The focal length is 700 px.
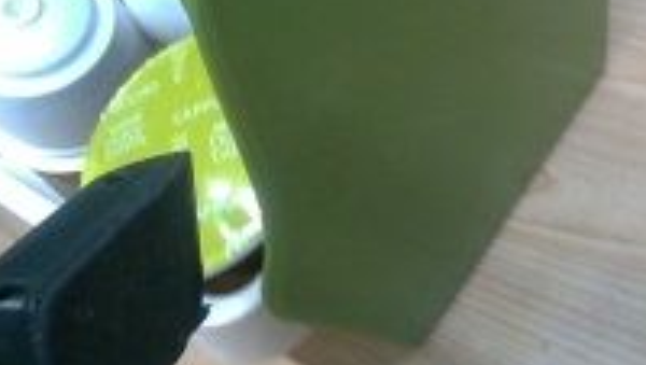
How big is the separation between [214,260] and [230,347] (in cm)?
1.9

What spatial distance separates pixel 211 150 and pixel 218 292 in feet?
0.085

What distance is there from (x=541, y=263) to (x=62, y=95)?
0.417ft

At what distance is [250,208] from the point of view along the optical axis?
0.126m

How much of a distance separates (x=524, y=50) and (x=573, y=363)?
0.079 meters

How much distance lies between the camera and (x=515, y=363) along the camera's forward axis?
0.172m

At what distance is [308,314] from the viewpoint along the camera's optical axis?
0.131 metres

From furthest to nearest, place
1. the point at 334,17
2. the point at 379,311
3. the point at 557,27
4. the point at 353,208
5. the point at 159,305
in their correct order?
the point at 557,27
the point at 379,311
the point at 353,208
the point at 334,17
the point at 159,305

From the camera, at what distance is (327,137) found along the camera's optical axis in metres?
0.117

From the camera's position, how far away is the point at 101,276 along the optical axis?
7.2 cm

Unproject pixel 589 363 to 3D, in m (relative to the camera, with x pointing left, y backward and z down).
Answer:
(-0.065, -0.167, 0.045)

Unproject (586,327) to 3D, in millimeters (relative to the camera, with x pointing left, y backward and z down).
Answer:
(-67, -172, 37)

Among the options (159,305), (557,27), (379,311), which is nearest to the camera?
(159,305)

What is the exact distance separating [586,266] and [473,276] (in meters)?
0.031

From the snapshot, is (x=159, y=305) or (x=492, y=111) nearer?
(x=159, y=305)

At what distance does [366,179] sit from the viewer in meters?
0.132

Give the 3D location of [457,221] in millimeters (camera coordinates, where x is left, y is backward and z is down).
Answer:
(-33, -170, 10)

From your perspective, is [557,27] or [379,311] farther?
[557,27]

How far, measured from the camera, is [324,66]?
4.34 inches

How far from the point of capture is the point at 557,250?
18.9 centimetres

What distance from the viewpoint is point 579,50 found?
0.200 meters

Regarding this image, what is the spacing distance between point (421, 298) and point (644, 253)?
6.4 centimetres
